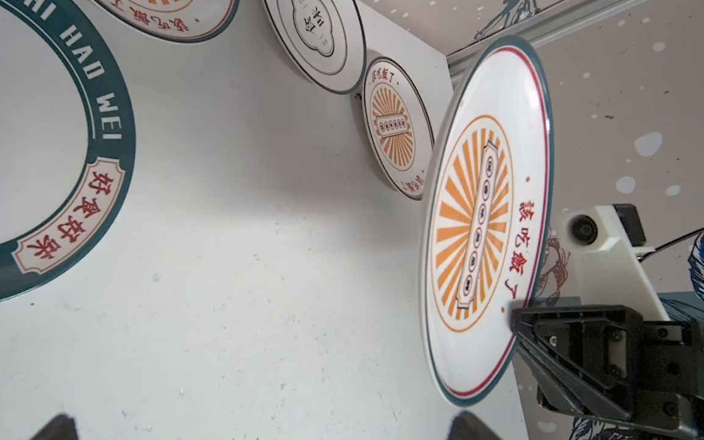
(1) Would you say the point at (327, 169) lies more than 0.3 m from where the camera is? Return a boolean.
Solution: true
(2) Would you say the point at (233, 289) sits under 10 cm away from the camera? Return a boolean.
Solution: false
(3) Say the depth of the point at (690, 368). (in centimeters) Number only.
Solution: 28.6
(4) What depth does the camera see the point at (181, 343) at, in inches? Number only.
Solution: 10.0
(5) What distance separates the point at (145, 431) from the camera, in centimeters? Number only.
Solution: 22.5
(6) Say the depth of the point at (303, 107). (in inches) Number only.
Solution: 16.0
